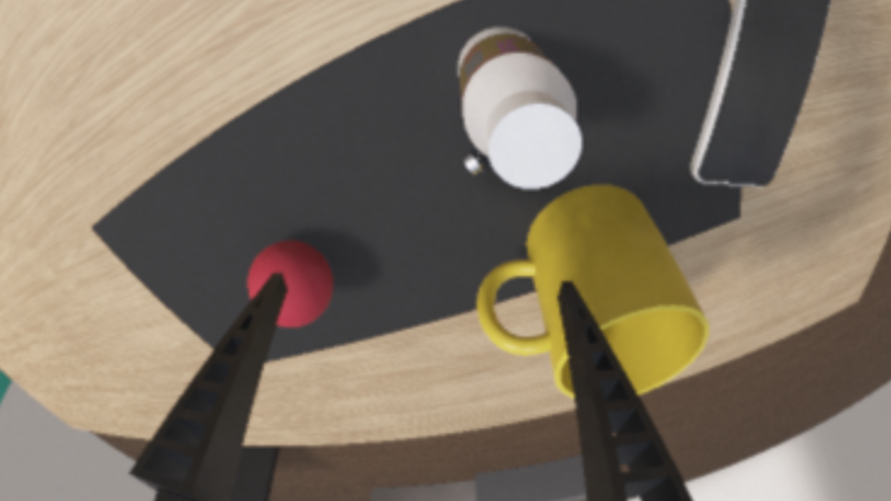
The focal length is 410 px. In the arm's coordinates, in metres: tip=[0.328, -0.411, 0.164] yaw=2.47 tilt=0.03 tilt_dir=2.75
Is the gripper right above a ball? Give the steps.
Ball: pixel (301, 279)
Going straight down, the gripper lands at: (428, 147)
Offset right in the picture: about -0.075 m
Offset up in the picture: about -0.063 m
Picture right, in the arm's axes = (cos(yaw), sin(yaw)) = (cos(2.47), sin(2.47)) = (-0.783, 0.622)
Picture up, in the arm's axes = (-sin(yaw), cos(yaw)) = (-0.622, -0.783)
Move = offset right * picture right + offset up * picture up = -0.075 * (-0.783, 0.622) + (-0.063) * (-0.622, -0.783) = (0.098, 0.003) m
New position = tip + move = (0.328, -0.411) + (0.098, 0.003) = (0.426, -0.408) m
Length of the move = sqrt(0.098^2 + 0.003^2) = 0.098 m
Lined up (within 0.02 m)? 0.098 >= 0.02, so no
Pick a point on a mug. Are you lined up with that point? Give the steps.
Mug: pixel (611, 281)
Going straight down, the gripper lands at: (428, 147)
Offset right in the picture: about 0.088 m
Offset up in the picture: about -0.027 m
Picture right, in the arm's axes = (cos(yaw), sin(yaw)) = (cos(2.47), sin(2.47)) = (-0.783, 0.622)
Picture up, in the arm's axes = (-sin(yaw), cos(yaw)) = (-0.622, -0.783)
Move = offset right * picture right + offset up * picture up = 0.088 * (-0.783, 0.622) + (-0.027) * (-0.622, -0.783) = (-0.052, 0.076) m
New position = tip + move = (0.328, -0.411) + (-0.052, 0.076) = (0.276, -0.335) m
Length of the move = sqrt((-0.052)^2 + 0.076^2) = 0.092 m
Lined up (within 0.02 m)? 0.092 >= 0.02, so no
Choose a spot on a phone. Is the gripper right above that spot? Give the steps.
Phone: pixel (763, 64)
Going straight down, the gripper lands at: (428, 147)
Offset right in the picture: about 0.196 m
Offset up in the picture: about 0.073 m
Picture right, in the arm's axes = (cos(yaw), sin(yaw)) = (cos(2.47), sin(2.47)) = (-0.783, 0.622)
Picture up, in the arm's axes = (-sin(yaw), cos(yaw)) = (-0.622, -0.783)
Move = offset right * picture right + offset up * picture up = 0.196 * (-0.783, 0.622) + 0.073 * (-0.622, -0.783) = (-0.199, 0.065) m
New position = tip + move = (0.328, -0.411) + (-0.199, 0.065) = (0.129, -0.346) m
Length of the move = sqrt((-0.199)^2 + 0.065^2) = 0.209 m
Lined up (within 0.02 m)? 0.209 >= 0.02, so no
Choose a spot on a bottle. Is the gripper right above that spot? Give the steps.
Bottle: pixel (519, 107)
Going straight down, the gripper lands at: (428, 147)
Offset right in the picture: about 0.031 m
Offset up in the picture: about 0.060 m
Picture right, in the arm's axes = (cos(yaw), sin(yaw)) = (cos(2.47), sin(2.47)) = (-0.783, 0.622)
Picture up, in the arm's axes = (-sin(yaw), cos(yaw)) = (-0.622, -0.783)
Move = offset right * picture right + offset up * picture up = 0.031 * (-0.783, 0.622) + 0.060 * (-0.622, -0.783) = (-0.062, -0.028) m
New position = tip + move = (0.328, -0.411) + (-0.062, -0.028) = (0.266, -0.439) m
Length of the move = sqrt((-0.062)^2 + (-0.028)^2) = 0.068 m
Lined up (within 0.02 m)? 0.068 >= 0.02, so no
